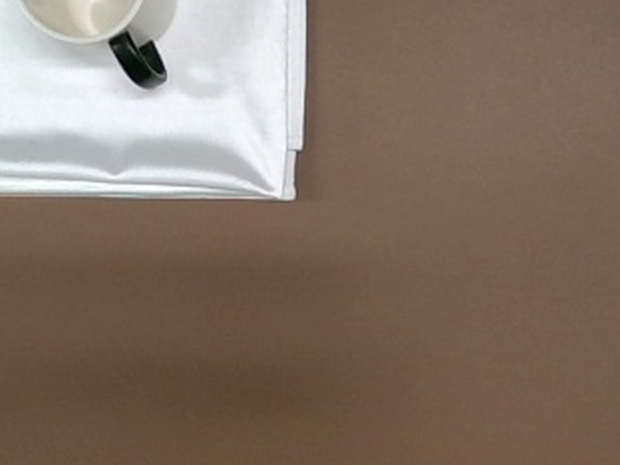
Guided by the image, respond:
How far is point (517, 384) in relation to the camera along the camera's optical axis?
59.2 cm

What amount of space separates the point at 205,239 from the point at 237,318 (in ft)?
0.222

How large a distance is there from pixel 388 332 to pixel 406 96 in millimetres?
182

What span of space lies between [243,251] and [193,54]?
0.506ft

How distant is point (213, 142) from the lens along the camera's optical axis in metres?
0.594

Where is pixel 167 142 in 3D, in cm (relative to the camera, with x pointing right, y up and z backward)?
(-10.8, 6.8, -59.8)

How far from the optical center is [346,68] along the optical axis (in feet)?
1.926

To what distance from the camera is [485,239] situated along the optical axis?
58.6cm

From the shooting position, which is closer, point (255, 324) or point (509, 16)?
point (509, 16)

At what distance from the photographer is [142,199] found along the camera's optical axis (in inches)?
24.10

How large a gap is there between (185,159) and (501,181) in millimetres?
241

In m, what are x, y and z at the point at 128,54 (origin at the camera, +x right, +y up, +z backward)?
(-0.123, 0.120, -0.536)

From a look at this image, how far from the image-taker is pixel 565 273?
58.1 centimetres

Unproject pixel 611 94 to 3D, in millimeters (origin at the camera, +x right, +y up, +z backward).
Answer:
(224, 103, -566)

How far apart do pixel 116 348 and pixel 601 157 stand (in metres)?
0.408

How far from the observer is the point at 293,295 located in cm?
60.6

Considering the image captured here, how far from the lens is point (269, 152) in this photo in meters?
0.589

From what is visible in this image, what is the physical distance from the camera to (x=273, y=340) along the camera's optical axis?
24.04 inches

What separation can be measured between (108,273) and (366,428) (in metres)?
0.240

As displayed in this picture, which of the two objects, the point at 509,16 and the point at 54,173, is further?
the point at 54,173
